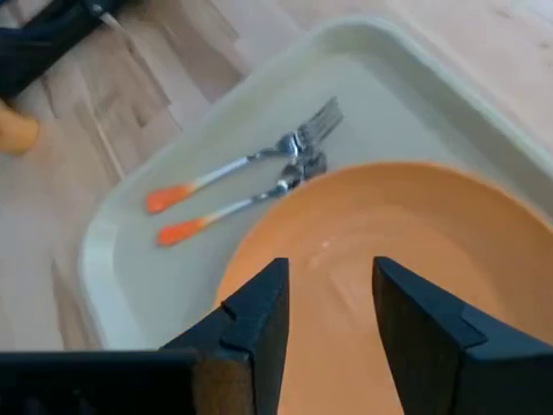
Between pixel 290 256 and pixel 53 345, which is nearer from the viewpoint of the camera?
pixel 290 256

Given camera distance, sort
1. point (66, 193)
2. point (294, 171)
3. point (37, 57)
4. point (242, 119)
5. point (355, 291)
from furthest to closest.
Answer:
point (37, 57)
point (66, 193)
point (242, 119)
point (294, 171)
point (355, 291)

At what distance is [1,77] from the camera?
1.571 feet

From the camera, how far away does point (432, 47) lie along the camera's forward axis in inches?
12.30

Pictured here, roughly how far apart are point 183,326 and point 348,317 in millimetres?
141

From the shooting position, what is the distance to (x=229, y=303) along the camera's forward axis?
0.248ft

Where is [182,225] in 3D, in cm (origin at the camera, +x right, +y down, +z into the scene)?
(-8.4, 1.6, 34.6)

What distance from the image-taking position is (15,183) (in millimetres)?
455

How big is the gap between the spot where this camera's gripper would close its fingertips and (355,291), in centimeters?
17.4

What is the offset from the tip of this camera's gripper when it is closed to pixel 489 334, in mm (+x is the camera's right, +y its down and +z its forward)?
(19, 3, -47)

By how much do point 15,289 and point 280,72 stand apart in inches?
13.91

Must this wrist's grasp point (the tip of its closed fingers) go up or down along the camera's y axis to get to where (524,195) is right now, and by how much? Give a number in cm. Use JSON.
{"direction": "up", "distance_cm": 2.7}

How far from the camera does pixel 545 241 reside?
20.9 cm

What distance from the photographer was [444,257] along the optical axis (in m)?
0.255

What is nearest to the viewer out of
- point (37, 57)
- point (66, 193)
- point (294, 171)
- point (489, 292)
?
point (489, 292)

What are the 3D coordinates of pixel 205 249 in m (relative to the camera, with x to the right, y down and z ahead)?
(-0.061, 0.037, 0.333)

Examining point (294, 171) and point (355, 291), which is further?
point (294, 171)

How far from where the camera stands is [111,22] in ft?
1.537

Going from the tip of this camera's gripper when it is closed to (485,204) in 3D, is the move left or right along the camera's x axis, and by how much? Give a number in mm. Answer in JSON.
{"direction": "right", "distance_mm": 119}

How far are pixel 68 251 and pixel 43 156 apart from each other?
0.133 metres

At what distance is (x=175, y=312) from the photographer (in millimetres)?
325

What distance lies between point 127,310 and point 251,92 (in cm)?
22.7

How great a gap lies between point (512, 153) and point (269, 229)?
7.17 inches

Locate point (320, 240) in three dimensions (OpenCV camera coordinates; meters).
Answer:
(0.035, 0.026, 0.292)

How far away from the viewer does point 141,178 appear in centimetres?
36.4

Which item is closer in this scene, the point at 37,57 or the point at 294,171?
the point at 294,171

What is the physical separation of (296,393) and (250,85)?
26.0 centimetres
